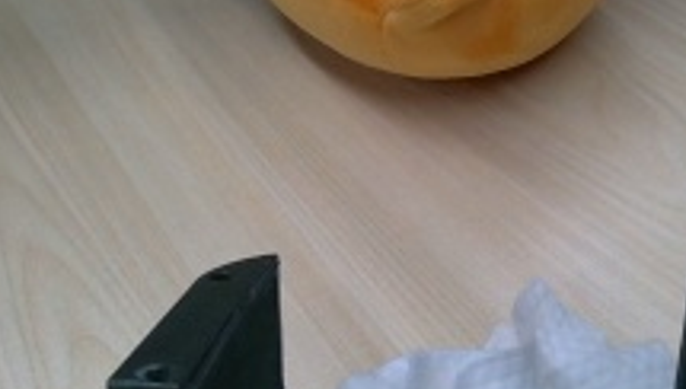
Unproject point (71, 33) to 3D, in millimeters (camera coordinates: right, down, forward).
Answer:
(-112, -66, 308)

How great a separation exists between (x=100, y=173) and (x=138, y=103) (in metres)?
0.035

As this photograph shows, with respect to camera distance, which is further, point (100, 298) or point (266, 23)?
point (266, 23)

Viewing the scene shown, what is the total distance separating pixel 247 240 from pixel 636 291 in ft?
0.372

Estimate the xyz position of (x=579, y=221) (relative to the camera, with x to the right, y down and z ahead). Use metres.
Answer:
(0.068, 0.008, 0.195)

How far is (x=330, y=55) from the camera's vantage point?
0.266 meters

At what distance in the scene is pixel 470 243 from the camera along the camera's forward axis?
197 millimetres

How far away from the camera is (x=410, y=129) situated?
0.233 m

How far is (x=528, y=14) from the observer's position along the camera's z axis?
0.200m

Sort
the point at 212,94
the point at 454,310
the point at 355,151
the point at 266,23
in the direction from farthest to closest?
the point at 266,23, the point at 212,94, the point at 355,151, the point at 454,310

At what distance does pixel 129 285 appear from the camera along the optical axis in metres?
0.211

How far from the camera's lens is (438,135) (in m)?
0.228

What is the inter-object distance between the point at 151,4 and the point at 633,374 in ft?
0.822

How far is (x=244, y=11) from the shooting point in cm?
29.6

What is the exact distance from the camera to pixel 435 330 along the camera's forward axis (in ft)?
0.592

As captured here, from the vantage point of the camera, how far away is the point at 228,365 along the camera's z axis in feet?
0.256

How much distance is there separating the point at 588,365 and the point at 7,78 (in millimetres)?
251

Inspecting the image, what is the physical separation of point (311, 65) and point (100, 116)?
0.079 meters

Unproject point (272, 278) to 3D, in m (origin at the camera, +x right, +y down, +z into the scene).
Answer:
(-0.010, 0.012, 0.098)

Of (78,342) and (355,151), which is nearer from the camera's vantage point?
(78,342)

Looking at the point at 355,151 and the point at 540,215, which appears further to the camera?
the point at 355,151

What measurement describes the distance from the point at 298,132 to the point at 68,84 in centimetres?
10.2

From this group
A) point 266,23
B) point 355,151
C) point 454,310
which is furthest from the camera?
point 266,23
